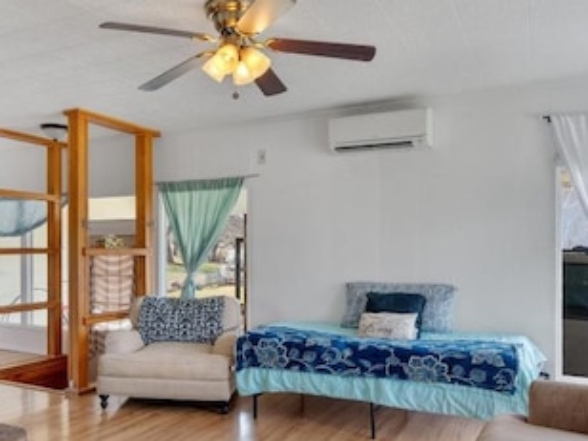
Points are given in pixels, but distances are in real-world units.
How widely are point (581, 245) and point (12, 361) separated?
17.2 feet

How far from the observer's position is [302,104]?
473 centimetres

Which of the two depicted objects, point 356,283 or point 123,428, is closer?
point 123,428

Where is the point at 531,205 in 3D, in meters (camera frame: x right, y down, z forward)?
(1.74, -0.10, 4.41)

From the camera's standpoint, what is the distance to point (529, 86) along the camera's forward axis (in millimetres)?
4439

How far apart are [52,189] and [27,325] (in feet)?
5.38

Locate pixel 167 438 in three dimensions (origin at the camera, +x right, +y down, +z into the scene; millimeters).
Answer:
(-814, 1389, 3422)

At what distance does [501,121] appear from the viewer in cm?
451

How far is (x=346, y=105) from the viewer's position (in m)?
4.86

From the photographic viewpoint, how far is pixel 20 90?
4082mm

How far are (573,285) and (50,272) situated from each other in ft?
15.3

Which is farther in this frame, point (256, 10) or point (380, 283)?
point (380, 283)

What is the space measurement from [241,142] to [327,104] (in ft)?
3.24

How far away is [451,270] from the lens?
4.59 m

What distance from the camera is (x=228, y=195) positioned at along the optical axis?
17.4 ft

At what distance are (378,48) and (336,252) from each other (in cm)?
196

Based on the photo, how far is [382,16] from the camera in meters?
3.02

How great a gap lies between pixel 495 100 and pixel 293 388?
2665mm

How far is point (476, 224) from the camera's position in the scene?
454cm

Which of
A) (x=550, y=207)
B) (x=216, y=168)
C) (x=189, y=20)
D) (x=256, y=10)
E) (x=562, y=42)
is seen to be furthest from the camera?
(x=216, y=168)

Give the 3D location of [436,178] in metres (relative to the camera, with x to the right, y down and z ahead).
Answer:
(1.11, -0.32, 4.66)

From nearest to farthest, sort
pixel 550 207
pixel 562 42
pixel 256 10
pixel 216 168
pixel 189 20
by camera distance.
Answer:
pixel 256 10 → pixel 189 20 → pixel 562 42 → pixel 550 207 → pixel 216 168

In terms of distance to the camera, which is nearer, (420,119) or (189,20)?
(189,20)
